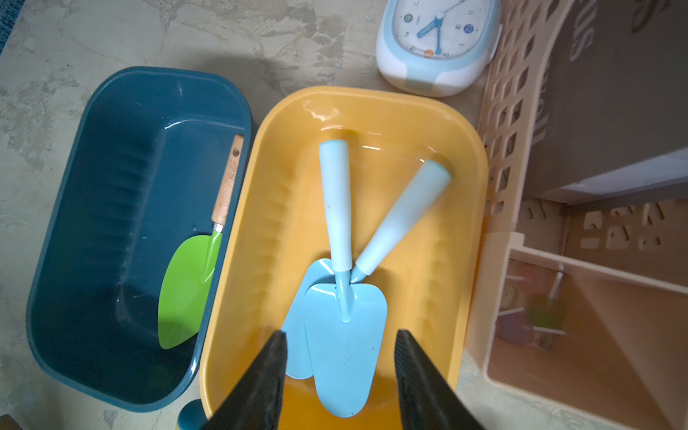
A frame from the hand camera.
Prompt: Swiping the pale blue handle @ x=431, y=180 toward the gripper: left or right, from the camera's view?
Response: Left

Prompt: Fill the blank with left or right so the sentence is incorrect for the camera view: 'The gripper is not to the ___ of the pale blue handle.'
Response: Left

